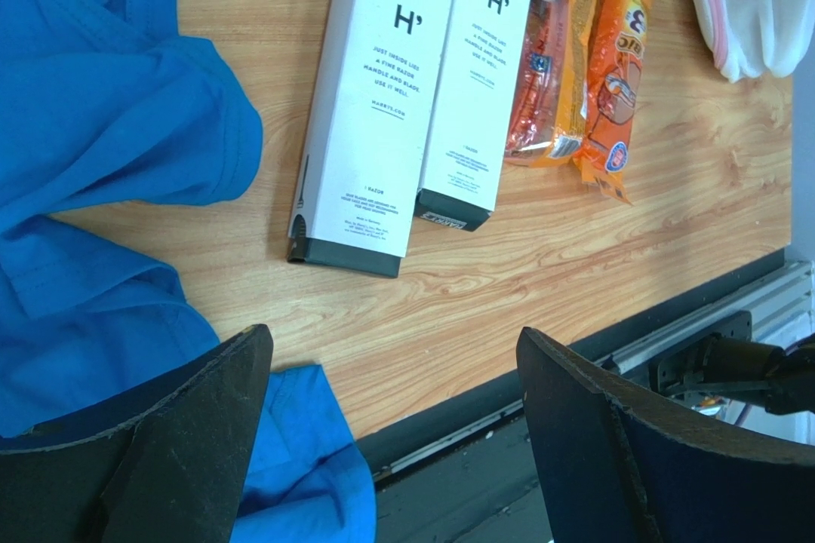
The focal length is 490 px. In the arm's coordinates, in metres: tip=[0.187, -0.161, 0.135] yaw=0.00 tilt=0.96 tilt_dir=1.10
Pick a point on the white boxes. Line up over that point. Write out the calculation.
White boxes: pixel (366, 136)
Going straight down, the gripper lands at: (262, 299)
Error right in the image ≈ 0.040 m
Error up in the image ≈ 0.084 m
Image right, in the arm's axes = (cos(yaw), sin(yaw)) = (cos(0.00), sin(0.00)) = (1.000, 0.000)
Image up, in the arm's axes = (-sin(yaw), cos(yaw)) = (0.000, 1.000)
Move = error right * image right + error up * image up = 0.040 * (1.000, 0.000) + 0.084 * (0.000, 1.000) = (0.040, 0.084) m
Target = tip + move = (0.187, -0.161) + (0.040, 0.084) = (0.227, -0.077) m
Length of the move = sqrt(0.040^2 + 0.084^2) = 0.093 m
Lined up before moving (within 0.02 m)? 0.093 >= 0.02, so no
